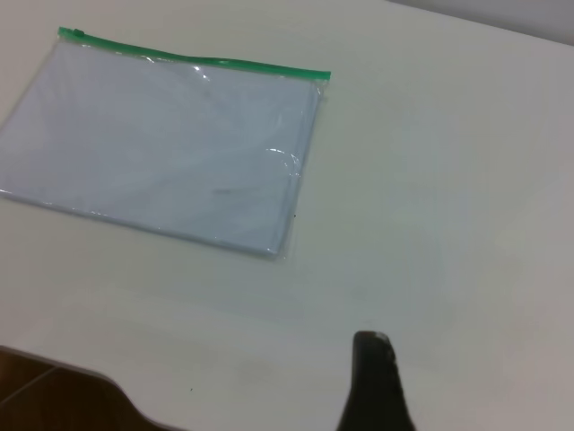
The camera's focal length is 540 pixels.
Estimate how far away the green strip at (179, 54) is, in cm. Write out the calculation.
Actual span ≈ 31.0 cm
Edge pixels: (58, 34), (328, 79)
Span in pixels = √((328 − 58)² + (79 − 34)²) = 274 px
Depth = focal length × actual span / span in pixels = 540 × 31.0 / 274 = 61.1 cm
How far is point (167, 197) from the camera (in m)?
0.52
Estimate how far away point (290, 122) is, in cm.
58.0
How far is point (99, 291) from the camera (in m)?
0.47
